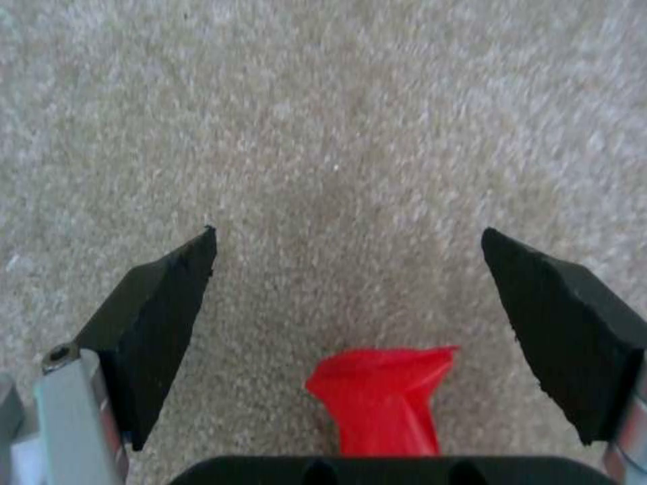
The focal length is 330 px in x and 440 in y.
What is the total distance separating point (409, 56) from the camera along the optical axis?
0.528 ft

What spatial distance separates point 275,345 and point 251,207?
4.6 centimetres

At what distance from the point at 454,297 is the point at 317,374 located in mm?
62

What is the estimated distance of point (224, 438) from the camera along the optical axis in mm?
126

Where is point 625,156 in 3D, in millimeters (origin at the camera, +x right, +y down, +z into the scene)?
(137, -29, 149)

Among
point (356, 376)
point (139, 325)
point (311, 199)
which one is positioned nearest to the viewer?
point (139, 325)

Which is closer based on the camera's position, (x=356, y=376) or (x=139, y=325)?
(x=139, y=325)

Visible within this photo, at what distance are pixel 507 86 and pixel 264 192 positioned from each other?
122 mm

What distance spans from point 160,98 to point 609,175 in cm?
21.1

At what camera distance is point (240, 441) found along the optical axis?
12.6cm

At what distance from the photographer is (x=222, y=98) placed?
158 millimetres

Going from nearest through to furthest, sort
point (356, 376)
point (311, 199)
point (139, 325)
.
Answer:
point (139, 325)
point (356, 376)
point (311, 199)

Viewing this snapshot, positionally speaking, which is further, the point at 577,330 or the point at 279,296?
the point at 279,296

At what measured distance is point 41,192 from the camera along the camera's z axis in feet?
0.485

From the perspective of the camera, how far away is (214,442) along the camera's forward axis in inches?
4.94

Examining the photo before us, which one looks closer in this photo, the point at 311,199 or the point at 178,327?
the point at 178,327

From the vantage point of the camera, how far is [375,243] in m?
0.142

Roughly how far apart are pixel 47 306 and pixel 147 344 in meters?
0.092

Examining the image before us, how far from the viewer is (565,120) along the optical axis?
6.02 inches

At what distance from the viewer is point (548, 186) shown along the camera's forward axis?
14.6 cm

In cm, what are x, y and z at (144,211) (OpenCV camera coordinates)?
(-8.1, -1.0, 14.6)

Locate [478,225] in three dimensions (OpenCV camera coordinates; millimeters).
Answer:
(67, -5, 143)

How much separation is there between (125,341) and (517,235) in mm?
147
